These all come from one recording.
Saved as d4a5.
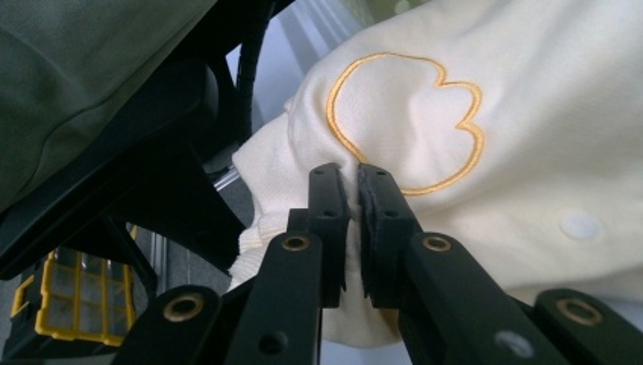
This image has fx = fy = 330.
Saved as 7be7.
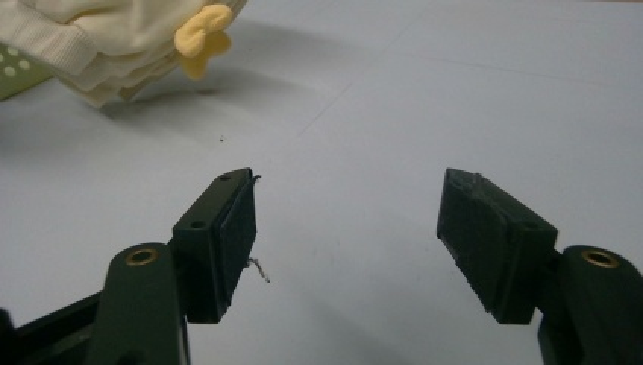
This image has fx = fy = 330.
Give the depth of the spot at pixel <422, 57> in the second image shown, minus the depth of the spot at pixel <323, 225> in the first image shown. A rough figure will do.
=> 9 in
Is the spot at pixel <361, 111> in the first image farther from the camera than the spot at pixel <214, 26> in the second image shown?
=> no
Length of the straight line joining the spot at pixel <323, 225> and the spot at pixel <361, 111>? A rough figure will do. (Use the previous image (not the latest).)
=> 3 in
